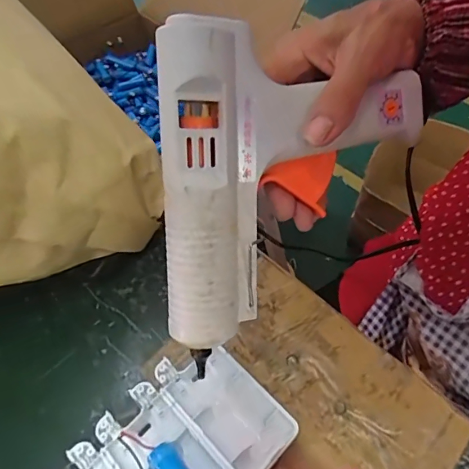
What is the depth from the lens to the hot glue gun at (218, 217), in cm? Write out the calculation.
Opposite edges: (202, 16), (202, 377)
Actual span across the line of sight ~ 21.7 cm
Span in the image = 377 - 16 = 361 px
Focal length ~ 420 px
Distance = focal length * actual span / span in the image = 420 * 21.7 / 361 = 25.2 cm
